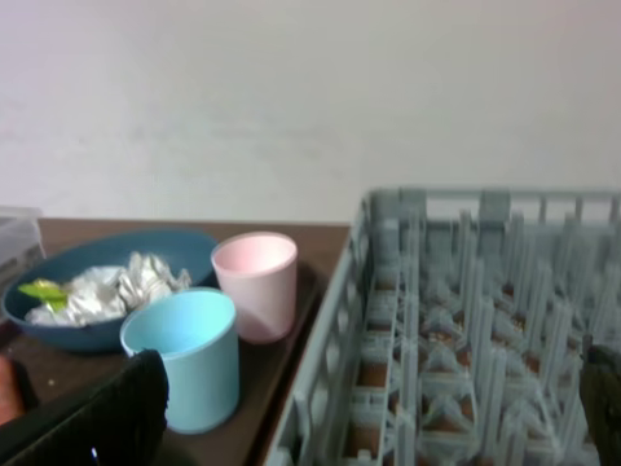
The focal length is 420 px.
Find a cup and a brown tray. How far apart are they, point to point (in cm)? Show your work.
Cup: pixel (183, 328), depth: about 32.4 cm
Brown tray: pixel (62, 370), depth: about 36.7 cm
Gap in the image plane: about 13.5 cm
Depth gap = 36.7 - 32.4 = 4.3 cm
Total distance = sqrt(gap in the image plane^2 + depth gap^2) = sqrt(13.5^2 + 4.3^2) = 14.2 cm
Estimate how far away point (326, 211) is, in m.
0.64
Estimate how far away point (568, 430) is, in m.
0.28
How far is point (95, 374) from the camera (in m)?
0.36
